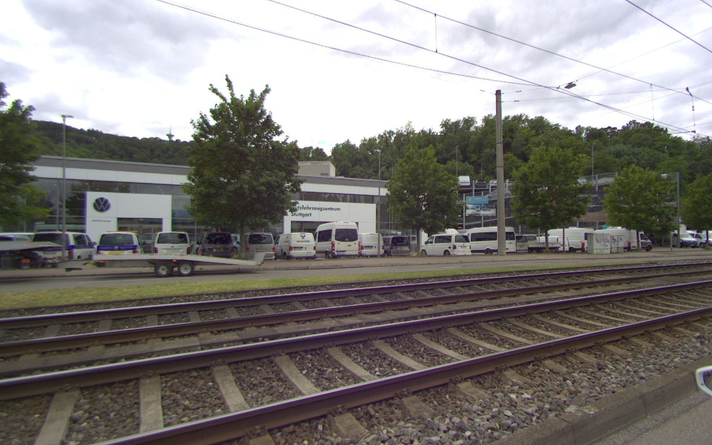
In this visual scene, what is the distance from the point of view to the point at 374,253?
2488 centimetres

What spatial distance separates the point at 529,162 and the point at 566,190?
11.7 feet

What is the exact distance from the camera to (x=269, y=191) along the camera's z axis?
18.9 metres

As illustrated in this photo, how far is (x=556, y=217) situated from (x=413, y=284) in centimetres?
2718

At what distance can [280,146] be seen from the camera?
1873 centimetres

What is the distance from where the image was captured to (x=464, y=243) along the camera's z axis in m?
28.9

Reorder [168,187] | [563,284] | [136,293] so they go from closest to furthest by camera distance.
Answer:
[136,293], [563,284], [168,187]

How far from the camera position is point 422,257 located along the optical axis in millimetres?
21397

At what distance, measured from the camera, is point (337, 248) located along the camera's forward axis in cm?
2347

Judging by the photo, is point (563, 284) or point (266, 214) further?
point (266, 214)

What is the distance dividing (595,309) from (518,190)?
2427 centimetres

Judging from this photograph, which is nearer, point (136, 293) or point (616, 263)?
point (136, 293)

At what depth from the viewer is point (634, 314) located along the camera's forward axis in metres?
6.64

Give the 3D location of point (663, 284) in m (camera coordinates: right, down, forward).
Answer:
(7.73, 1.49, 9.14)

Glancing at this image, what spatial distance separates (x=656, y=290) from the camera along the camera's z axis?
8917mm

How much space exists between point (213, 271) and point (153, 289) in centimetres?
652

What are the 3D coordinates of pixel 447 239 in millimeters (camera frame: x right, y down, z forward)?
(7204, 1322, 28876)

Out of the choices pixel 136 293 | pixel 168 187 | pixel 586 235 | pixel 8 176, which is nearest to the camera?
pixel 136 293

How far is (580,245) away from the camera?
111ft

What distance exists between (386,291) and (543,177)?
2465 cm

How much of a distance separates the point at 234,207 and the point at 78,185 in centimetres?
2022

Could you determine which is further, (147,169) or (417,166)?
(147,169)

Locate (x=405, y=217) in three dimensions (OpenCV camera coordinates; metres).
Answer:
(3.15, -0.32, 23.47)
